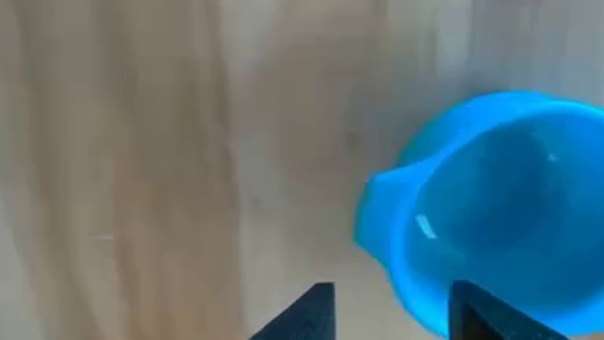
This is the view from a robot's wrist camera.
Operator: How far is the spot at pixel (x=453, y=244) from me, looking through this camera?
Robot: 136 millimetres
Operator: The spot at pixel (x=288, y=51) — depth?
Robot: 128 millimetres
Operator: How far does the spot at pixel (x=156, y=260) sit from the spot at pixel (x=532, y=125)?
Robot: 110 millimetres
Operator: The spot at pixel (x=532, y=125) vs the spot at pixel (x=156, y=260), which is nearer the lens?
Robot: The spot at pixel (x=532, y=125)
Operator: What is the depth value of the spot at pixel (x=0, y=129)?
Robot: 142 millimetres
